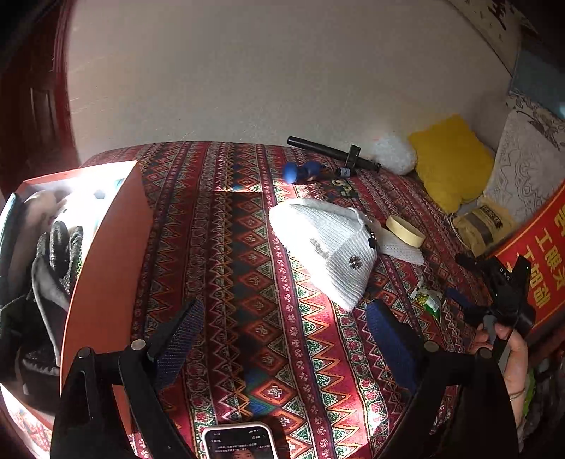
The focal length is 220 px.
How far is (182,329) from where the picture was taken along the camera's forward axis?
0.081 metres

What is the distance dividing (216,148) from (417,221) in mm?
607

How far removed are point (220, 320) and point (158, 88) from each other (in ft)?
2.253

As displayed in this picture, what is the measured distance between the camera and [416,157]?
0.688 meters

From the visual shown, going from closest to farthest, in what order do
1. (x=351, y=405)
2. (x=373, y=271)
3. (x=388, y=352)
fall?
(x=388, y=352)
(x=351, y=405)
(x=373, y=271)

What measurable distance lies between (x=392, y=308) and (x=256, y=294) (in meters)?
0.231

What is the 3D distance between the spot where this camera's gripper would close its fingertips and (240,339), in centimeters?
15.7

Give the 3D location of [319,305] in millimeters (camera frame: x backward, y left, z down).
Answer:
(-304, -54, 99)

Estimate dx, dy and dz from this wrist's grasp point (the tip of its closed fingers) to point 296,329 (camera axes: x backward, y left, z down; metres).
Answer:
(-0.141, -0.018, 0.087)

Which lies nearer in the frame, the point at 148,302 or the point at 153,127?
the point at 148,302

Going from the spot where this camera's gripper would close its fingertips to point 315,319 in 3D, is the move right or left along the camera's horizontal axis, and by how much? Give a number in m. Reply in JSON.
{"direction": "right", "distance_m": 0.046}

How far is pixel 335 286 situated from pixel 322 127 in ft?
1.963

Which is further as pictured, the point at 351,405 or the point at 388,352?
the point at 351,405

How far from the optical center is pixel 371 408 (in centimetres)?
20.5

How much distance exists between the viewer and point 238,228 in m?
0.375

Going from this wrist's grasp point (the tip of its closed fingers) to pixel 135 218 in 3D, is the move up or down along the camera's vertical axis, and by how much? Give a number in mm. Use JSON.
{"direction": "up", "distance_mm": 62}

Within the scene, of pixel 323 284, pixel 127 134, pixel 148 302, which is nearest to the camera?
pixel 148 302

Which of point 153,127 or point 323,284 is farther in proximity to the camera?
point 153,127

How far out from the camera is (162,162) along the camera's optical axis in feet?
1.536

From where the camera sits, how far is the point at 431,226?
0.540 metres

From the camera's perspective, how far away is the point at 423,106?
24.30 inches

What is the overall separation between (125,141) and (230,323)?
0.743 metres

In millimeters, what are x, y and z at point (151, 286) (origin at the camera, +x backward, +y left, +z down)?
(-265, 186, 70)

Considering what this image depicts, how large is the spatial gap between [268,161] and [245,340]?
450 mm

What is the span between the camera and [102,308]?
151 millimetres

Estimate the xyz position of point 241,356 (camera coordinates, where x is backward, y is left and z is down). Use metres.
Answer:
(-0.232, 0.050, 0.143)

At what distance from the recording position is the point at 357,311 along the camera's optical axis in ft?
1.008
